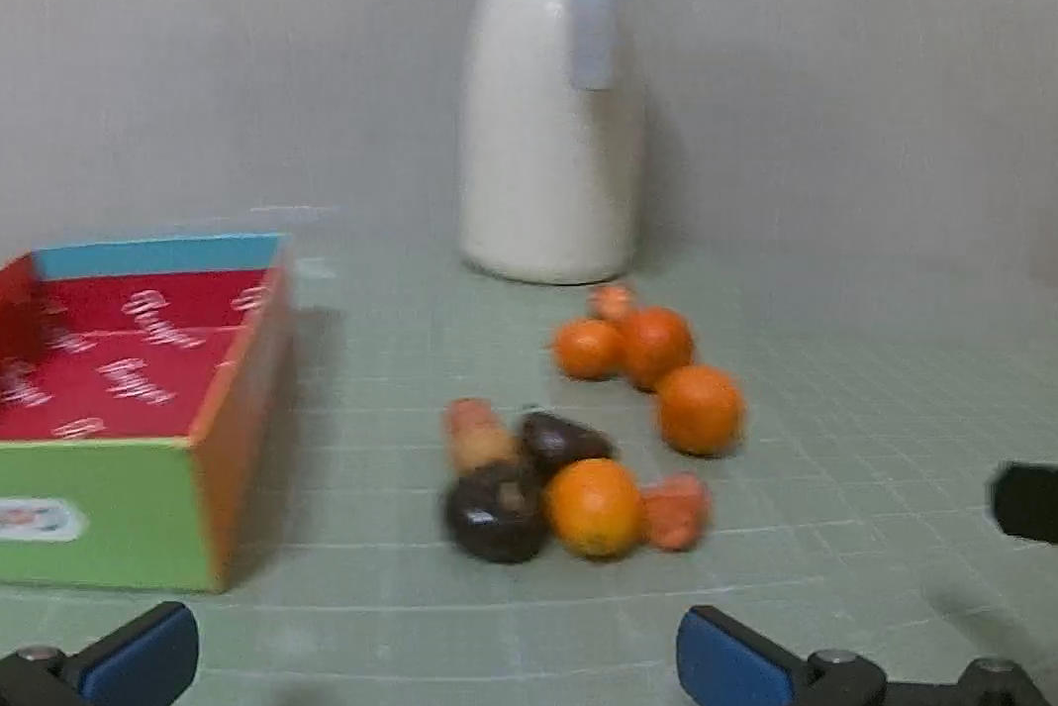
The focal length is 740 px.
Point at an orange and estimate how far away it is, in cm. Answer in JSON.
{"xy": [594, 499], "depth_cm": 24.1}
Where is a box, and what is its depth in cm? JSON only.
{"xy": [65, 463], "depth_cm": 19.6}
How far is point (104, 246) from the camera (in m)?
0.394
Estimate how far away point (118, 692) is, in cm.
10.3
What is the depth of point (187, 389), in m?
0.354
